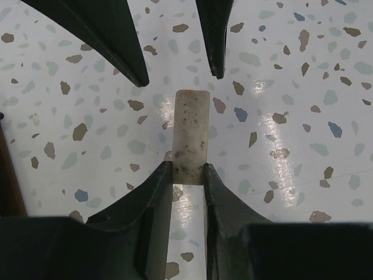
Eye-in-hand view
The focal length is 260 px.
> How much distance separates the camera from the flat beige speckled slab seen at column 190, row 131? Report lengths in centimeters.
14.9 centimeters
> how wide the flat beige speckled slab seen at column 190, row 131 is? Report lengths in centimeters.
2.0 centimeters
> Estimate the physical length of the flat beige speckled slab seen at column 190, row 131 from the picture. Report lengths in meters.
0.055 meters
